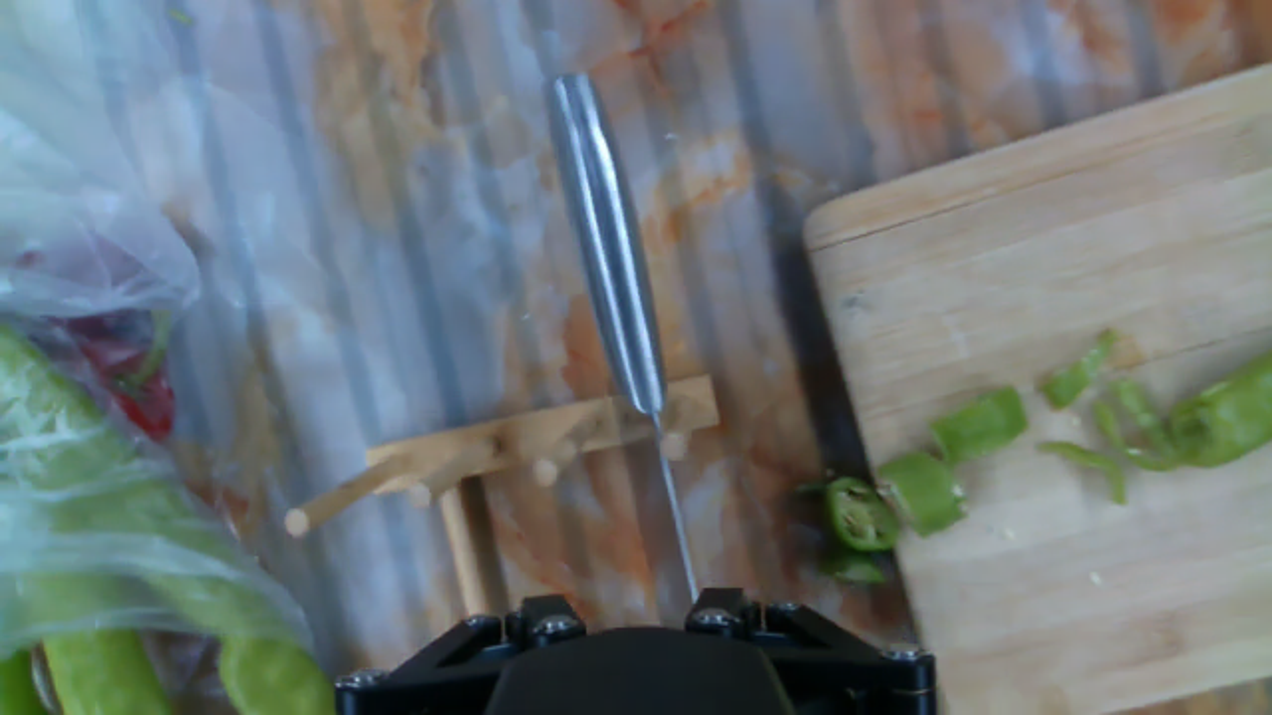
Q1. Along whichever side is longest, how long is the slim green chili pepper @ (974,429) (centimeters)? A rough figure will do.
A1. I'd say 4 centimeters.

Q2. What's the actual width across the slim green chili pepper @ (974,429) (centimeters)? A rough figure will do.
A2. It measures about 2 centimeters.

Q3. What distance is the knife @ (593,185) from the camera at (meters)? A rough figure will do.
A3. 0.30 meters from the camera.

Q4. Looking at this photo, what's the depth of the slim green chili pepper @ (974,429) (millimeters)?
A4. It's 357 millimeters away.

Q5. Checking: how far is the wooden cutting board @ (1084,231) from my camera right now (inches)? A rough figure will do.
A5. Roughly 14 inches from the viewpoint.

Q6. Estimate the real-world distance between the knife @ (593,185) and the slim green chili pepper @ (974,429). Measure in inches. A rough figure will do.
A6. Looks like 7 inches.

